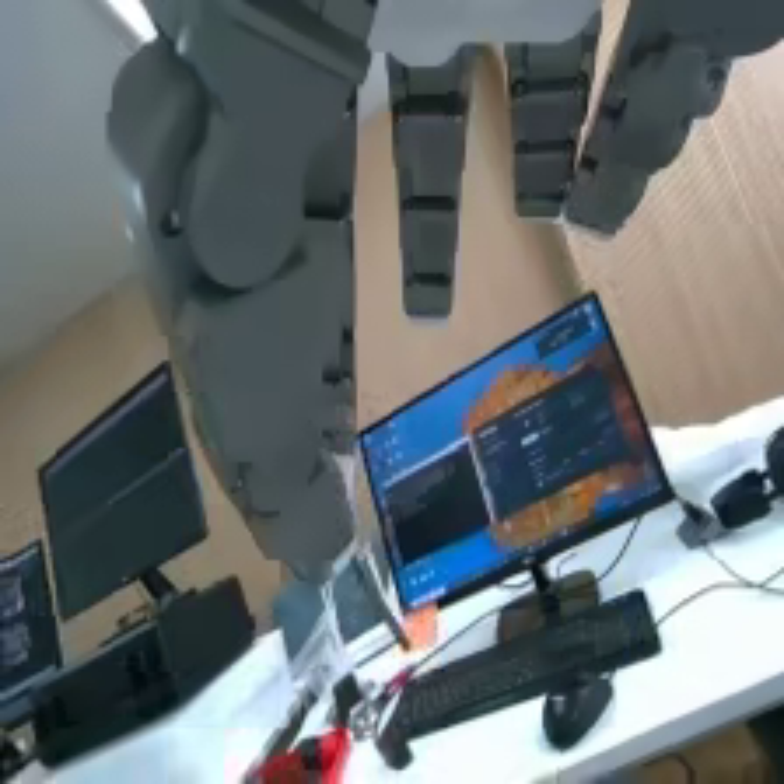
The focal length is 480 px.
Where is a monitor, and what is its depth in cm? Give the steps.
Pixel: (533, 449)
Edges: (380, 516), (633, 396)
Apparent size = √((633 - 380)² + (516 - 396)²) = 280 px
Real size ≈ 53.2 cm
Distance from the camera = focal length · real size / apparent size = 480 · 53.2 / 280 = 91.2 cm
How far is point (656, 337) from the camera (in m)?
2.28
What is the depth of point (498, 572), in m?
0.93
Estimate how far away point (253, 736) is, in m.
1.06
